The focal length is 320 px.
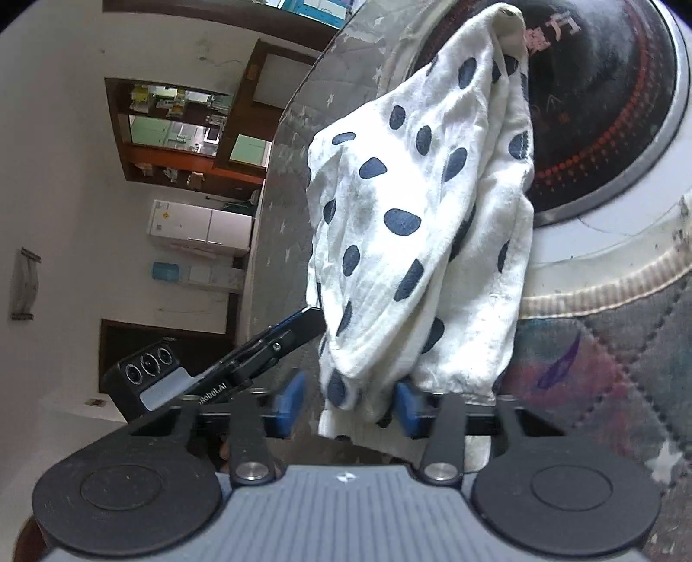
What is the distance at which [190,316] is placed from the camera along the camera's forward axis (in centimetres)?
373.4

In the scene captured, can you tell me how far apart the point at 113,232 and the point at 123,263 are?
1.394ft

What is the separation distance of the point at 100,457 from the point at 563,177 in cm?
19.4

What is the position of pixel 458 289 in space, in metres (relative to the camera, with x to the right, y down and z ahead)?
(0.052, -0.006, 0.143)

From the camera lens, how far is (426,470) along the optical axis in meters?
0.055

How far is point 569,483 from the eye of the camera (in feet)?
0.140

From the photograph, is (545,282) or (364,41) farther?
(364,41)

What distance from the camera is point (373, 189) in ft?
0.619

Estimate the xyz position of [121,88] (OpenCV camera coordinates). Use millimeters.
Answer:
(-2034, -1923, 1864)

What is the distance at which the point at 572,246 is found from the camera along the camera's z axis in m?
0.115

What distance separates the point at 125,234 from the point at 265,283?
3.892 m

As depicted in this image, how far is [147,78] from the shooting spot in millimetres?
1831

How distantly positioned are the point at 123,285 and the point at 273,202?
3.777 m

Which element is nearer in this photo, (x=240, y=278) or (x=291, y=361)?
(x=291, y=361)

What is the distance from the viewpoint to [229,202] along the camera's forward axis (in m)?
4.019

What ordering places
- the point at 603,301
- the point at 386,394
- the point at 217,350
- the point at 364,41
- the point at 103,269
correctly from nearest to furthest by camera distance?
the point at 603,301, the point at 386,394, the point at 364,41, the point at 103,269, the point at 217,350

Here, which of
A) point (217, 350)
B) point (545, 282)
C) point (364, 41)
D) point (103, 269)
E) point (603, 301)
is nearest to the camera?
point (603, 301)

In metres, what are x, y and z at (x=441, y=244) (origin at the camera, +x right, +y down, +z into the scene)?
(0.042, -0.025, 0.136)

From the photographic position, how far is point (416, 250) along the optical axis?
15.0cm

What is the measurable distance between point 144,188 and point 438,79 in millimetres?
4395

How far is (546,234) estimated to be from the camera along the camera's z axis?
5.03 inches

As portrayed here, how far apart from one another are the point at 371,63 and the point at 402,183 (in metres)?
0.240

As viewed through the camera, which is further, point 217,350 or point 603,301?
point 217,350
